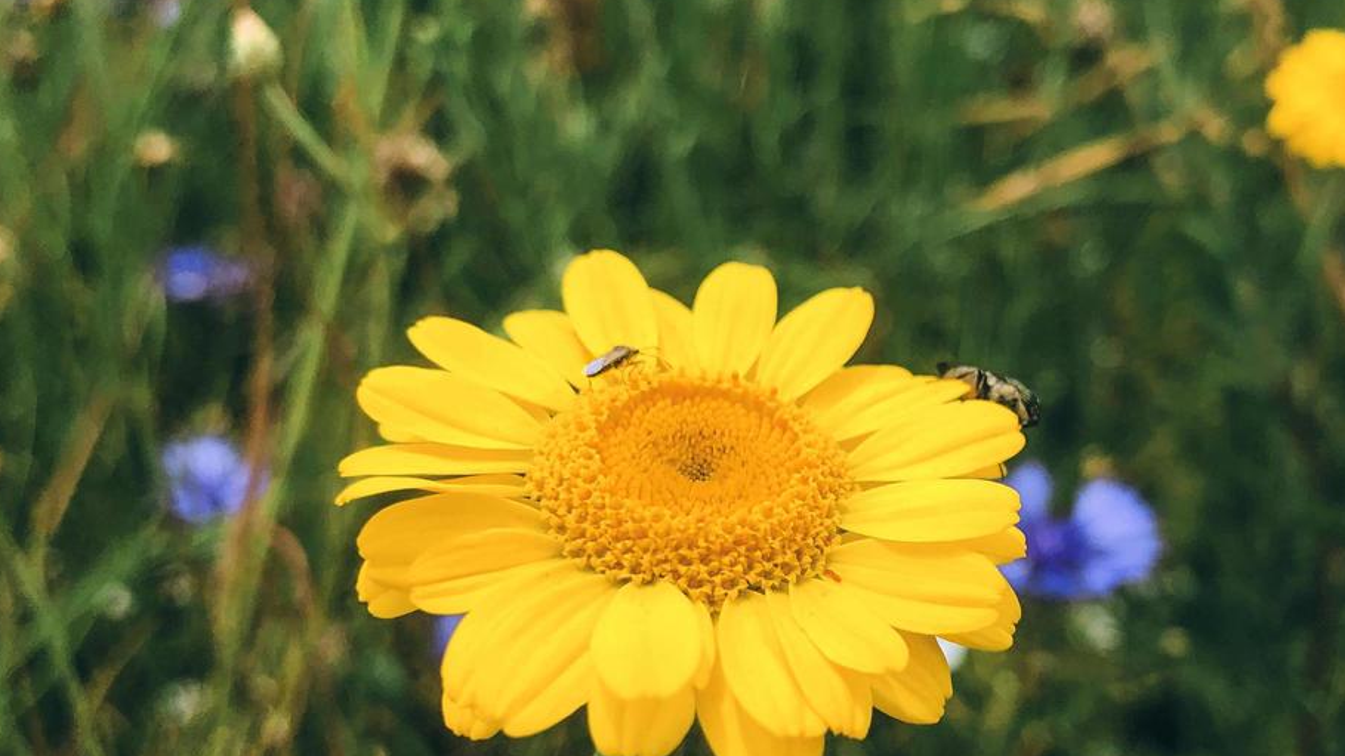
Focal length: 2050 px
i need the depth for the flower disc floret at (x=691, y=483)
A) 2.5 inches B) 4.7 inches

B

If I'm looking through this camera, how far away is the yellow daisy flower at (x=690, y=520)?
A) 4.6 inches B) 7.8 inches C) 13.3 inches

A

